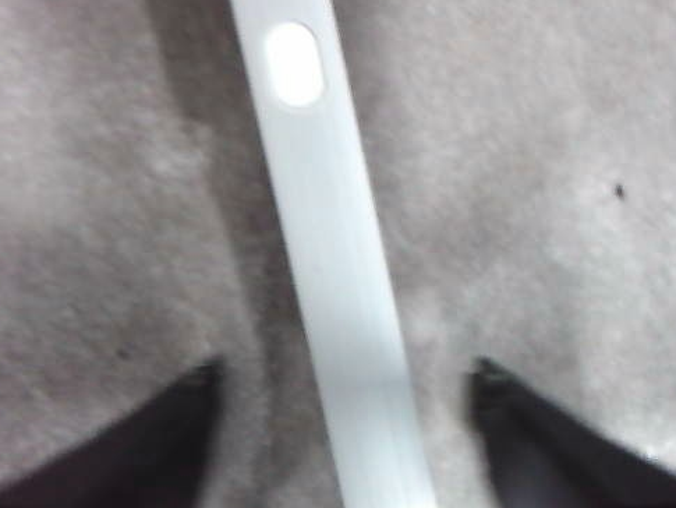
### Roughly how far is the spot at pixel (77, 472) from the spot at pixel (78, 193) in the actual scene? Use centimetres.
6.8 cm.

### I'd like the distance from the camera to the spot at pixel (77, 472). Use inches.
3.4 in.

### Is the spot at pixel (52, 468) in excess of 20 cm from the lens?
Nope.

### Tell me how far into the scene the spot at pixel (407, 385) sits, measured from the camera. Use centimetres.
11.7 cm.

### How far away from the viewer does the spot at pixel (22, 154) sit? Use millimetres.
136 mm.

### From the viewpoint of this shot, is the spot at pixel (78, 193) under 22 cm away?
Yep.

